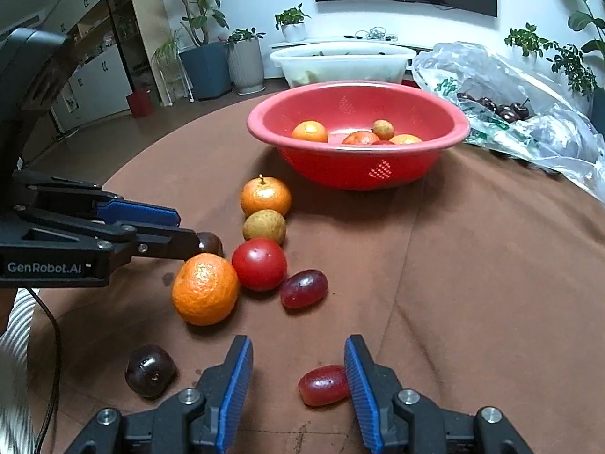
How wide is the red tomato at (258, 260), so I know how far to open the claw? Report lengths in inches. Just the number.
1.1
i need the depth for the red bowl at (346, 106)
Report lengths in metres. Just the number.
0.277
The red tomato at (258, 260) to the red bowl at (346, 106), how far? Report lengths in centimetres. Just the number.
22.7
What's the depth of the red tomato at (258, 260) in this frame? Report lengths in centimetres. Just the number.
15.4
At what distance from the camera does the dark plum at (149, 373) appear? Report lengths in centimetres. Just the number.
12.1
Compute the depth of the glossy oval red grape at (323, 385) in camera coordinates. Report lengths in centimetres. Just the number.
11.4
